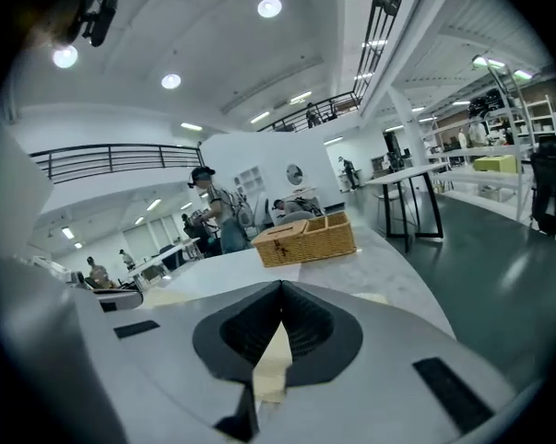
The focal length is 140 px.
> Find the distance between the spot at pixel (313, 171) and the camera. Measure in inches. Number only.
139
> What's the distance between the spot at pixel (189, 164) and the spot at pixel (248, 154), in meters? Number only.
2.22
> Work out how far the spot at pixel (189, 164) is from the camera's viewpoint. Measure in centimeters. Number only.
416
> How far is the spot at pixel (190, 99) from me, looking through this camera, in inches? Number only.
153
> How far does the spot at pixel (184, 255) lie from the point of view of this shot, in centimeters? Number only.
236
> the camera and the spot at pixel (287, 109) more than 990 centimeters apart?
No
